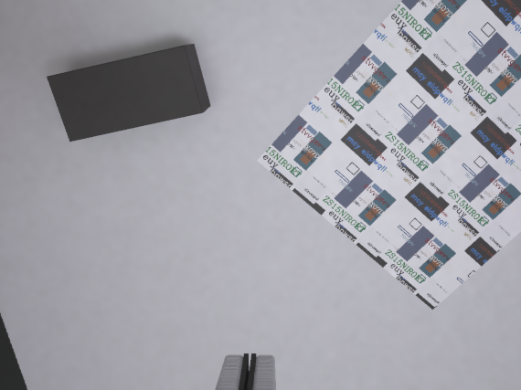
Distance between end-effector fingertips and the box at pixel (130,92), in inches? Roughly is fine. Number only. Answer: 11
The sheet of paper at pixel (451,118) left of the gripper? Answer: nope
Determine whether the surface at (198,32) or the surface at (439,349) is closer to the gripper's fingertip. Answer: surface at (198,32)
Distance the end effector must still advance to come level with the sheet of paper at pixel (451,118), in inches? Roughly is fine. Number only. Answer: 11
